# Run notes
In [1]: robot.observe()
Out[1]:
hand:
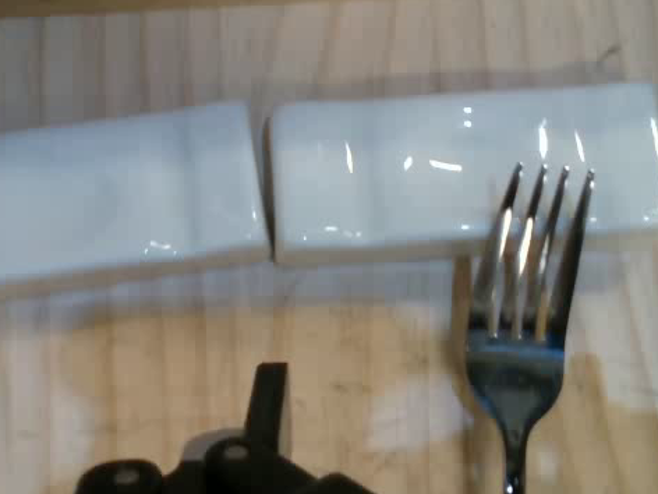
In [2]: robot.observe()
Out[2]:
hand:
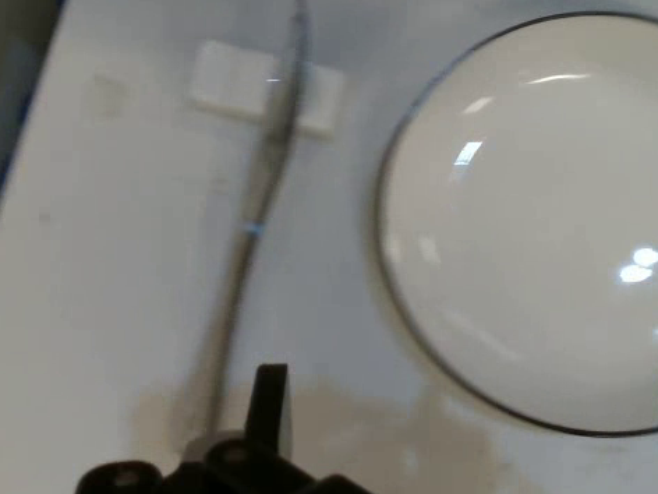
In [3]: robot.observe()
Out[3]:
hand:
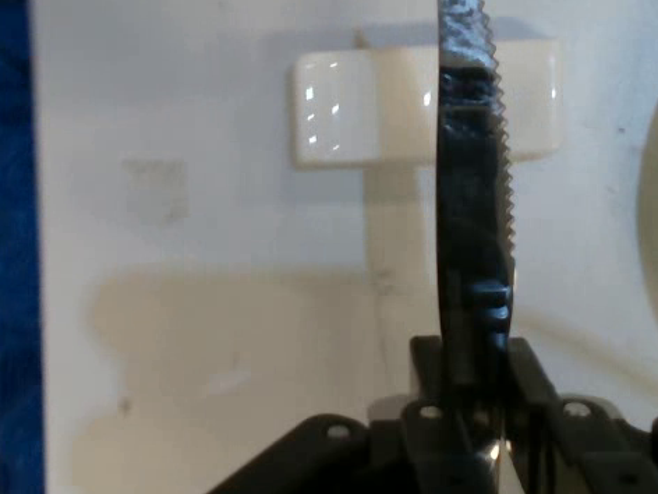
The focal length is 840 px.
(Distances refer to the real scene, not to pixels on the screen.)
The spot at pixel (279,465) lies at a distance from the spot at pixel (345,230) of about 14 cm.
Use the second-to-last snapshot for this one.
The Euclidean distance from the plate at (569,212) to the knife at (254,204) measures 15 cm.
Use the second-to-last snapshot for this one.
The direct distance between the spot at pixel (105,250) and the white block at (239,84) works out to 11 cm.
